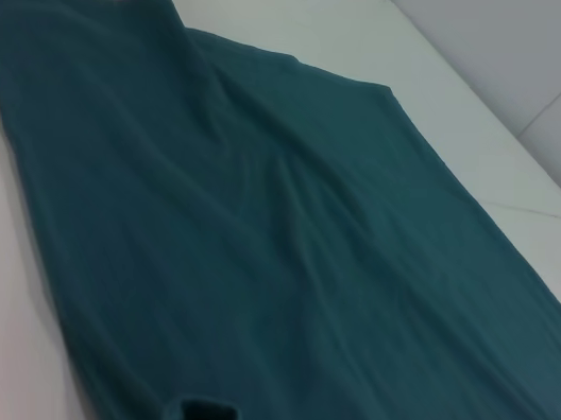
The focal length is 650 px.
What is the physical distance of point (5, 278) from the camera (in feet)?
0.97

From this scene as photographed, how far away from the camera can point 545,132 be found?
3.324ft

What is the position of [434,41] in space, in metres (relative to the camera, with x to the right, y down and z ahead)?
(0.274, -0.301, 1.167)

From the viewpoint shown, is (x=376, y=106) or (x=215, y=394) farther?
(x=376, y=106)

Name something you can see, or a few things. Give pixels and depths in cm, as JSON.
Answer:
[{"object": "teal shirt fabric", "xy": [254, 247], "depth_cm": 41.7}]

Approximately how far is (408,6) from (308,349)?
0.98m

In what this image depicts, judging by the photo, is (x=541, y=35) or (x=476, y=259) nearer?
(x=476, y=259)

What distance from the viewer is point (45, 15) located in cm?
47.9

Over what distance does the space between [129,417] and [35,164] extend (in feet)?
0.52

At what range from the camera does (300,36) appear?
787mm

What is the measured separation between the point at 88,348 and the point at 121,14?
0.34 meters

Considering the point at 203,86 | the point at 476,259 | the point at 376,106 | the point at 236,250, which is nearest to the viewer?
the point at 236,250

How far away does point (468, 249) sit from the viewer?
0.61m

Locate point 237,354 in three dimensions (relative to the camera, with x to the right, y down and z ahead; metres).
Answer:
(-0.023, 0.076, 0.340)

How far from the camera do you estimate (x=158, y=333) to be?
32.1cm

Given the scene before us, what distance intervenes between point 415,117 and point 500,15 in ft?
1.25

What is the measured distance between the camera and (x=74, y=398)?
10.77 inches

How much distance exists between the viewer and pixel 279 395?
13.19 inches
